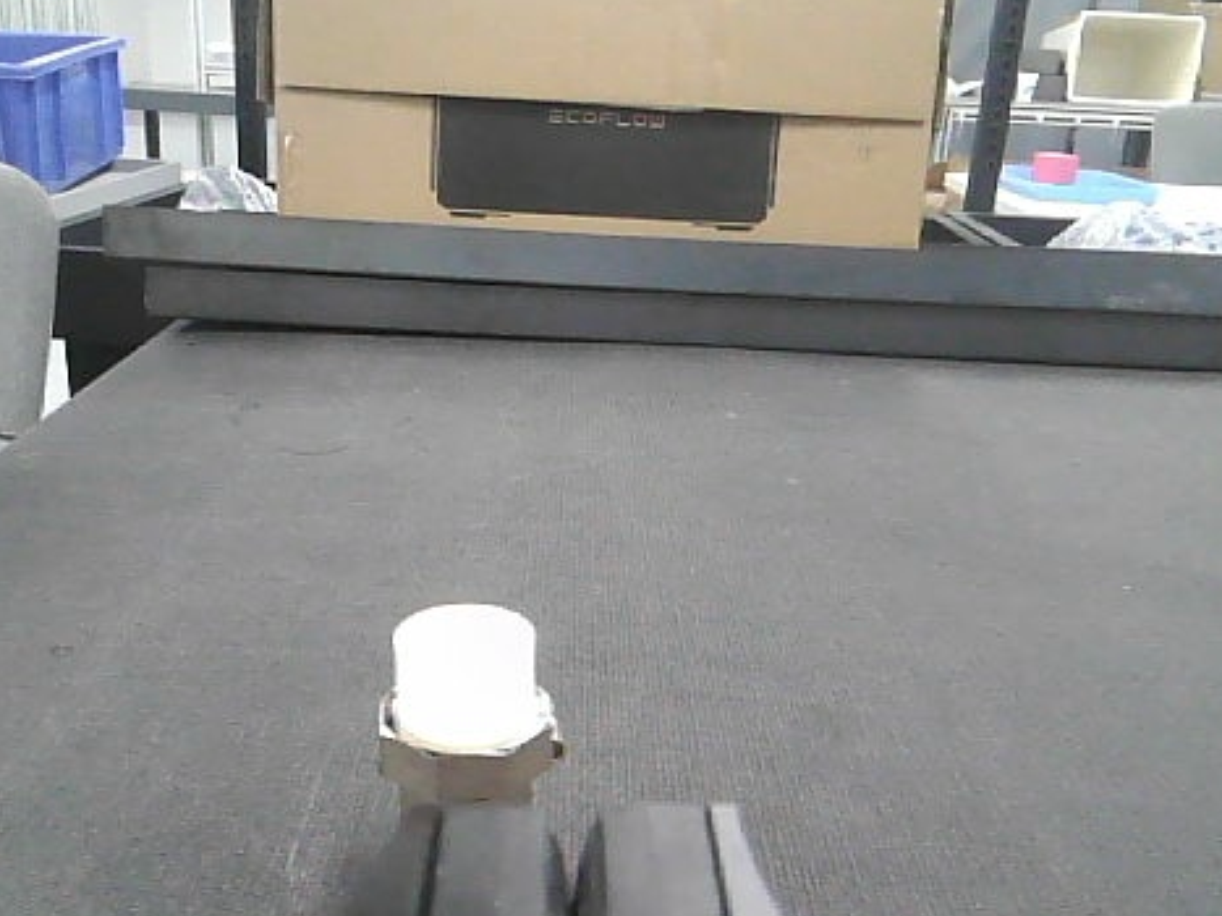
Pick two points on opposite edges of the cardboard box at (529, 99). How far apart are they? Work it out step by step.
True span ≈ 46.2 cm
Edges: (276, 99), (932, 99)
Span in pixels = 932 - 276 = 656 px
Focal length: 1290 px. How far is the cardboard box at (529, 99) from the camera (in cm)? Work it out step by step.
Depth = focal length × true span / span in pixels = 1290 × 46.2 / 656 = 90.9 cm
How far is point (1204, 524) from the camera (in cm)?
65.7
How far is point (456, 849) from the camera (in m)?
0.095
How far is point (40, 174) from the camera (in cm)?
151.5
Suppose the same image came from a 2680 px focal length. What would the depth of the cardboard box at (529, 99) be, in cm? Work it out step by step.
Depth = focal length × true span / span in pixels = 2680 × 46.2 / 656 = 188.7 cm
